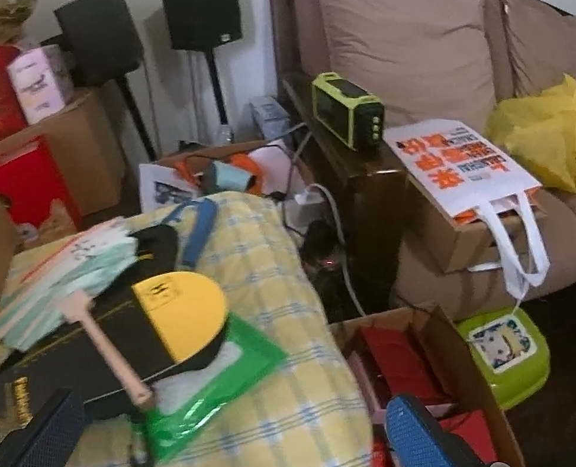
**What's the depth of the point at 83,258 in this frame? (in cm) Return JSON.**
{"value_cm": 33.5}

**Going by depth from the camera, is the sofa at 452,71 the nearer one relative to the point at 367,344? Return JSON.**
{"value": false}

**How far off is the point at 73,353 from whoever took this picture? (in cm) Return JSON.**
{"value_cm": 21.3}

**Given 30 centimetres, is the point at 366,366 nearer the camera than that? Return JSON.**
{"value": false}

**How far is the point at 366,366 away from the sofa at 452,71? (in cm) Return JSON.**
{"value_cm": 79.0}

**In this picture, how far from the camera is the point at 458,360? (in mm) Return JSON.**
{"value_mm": 502}

